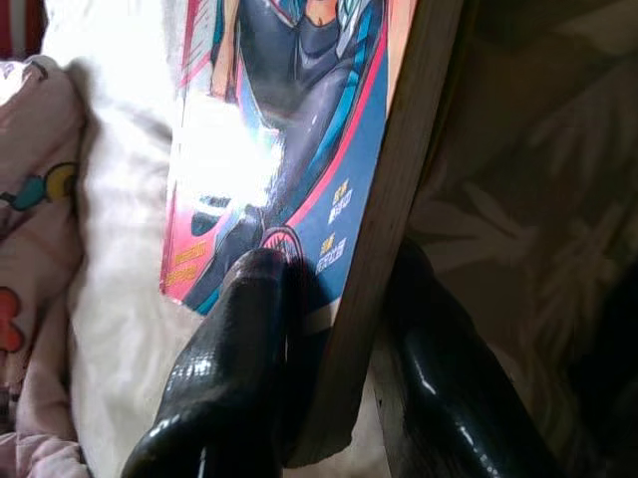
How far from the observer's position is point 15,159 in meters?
0.429

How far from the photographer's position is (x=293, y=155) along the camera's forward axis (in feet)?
0.369

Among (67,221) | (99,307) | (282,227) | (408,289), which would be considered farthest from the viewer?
(67,221)

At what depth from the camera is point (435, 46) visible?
2.65 inches

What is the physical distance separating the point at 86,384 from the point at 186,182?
303 millimetres

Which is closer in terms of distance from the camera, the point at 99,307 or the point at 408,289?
the point at 408,289

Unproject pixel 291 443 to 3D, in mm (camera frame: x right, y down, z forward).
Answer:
(-4, 37, 70)

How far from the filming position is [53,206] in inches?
17.07

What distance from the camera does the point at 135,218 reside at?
0.303 m

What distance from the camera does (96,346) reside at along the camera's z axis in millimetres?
355

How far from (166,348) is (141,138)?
179mm

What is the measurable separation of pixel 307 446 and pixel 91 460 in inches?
13.69

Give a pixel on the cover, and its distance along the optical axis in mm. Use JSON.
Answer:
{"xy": [288, 148], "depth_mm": 116}

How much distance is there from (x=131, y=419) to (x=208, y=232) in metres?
0.184

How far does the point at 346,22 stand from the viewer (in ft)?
0.323

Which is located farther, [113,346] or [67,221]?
[67,221]

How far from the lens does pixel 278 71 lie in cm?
12.9

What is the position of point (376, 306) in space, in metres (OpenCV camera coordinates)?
(0.011, 0.013, 0.070)
